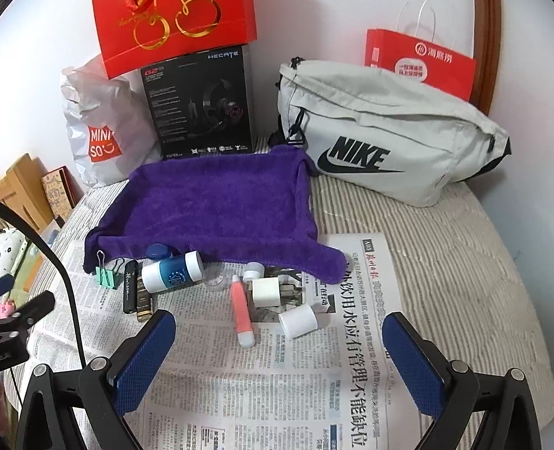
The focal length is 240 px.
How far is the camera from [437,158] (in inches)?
11.39

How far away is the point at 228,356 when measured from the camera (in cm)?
21.7

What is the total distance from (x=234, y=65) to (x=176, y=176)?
240mm

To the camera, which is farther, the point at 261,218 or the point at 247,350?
the point at 261,218

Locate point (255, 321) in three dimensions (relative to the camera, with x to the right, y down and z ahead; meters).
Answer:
(-0.023, 0.104, 0.246)

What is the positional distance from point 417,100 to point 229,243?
1.185 feet

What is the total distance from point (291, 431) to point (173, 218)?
1.098 ft

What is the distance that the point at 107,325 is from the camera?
0.24 m

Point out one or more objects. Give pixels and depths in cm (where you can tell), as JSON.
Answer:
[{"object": "pink tube", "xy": [242, 309], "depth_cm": 24.6}, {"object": "white cube", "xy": [266, 292], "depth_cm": 24.4}, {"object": "white cap", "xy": [298, 321], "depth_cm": 21.9}, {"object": "white-and-blue bottle", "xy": [172, 272], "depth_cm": 26.0}, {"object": "grey Nike bag", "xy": [389, 140], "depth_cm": 31.8}, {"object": "red gift bag", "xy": [172, 17]}]

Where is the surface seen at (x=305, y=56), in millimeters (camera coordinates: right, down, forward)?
(59, -368, 433)

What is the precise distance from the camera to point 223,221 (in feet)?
1.16

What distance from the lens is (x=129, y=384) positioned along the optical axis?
5.7cm

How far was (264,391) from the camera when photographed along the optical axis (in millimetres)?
185

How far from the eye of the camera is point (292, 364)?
20.4cm

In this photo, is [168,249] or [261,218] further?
[261,218]

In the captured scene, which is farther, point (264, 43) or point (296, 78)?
point (264, 43)

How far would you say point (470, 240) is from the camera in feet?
1.00

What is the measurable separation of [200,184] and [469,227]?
491mm
